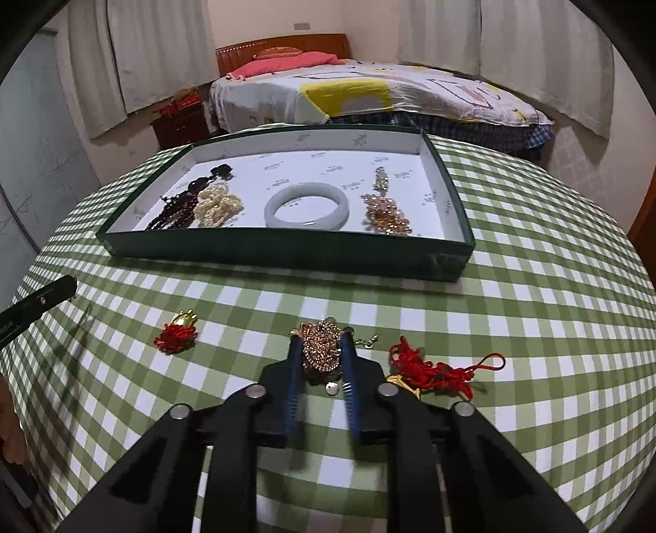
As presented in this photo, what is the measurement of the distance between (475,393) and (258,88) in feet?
2.825

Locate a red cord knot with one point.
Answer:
(430,371)

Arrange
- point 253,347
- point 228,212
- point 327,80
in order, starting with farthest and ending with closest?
point 327,80 > point 228,212 > point 253,347

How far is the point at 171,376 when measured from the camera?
12.5 cm

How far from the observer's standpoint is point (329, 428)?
10.4 cm

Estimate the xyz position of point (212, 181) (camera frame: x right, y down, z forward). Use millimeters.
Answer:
(-133, -124, 272)

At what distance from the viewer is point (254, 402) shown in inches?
2.78

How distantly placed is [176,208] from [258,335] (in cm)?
17.8

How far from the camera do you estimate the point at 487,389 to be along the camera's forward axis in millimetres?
103

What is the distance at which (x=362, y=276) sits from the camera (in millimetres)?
160

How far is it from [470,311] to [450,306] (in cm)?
1.4

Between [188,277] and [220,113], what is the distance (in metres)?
1.828

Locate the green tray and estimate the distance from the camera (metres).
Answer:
(287, 249), 0.153 metres

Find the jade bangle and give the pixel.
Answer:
(307, 205)

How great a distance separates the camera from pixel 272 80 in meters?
0.533

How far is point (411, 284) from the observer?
0.152 m

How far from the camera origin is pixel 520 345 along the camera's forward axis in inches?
4.49

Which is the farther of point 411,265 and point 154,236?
point 154,236

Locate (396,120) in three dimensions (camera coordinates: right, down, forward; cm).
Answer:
(18.5, -38.8, 49.7)

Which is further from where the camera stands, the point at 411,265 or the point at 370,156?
the point at 370,156
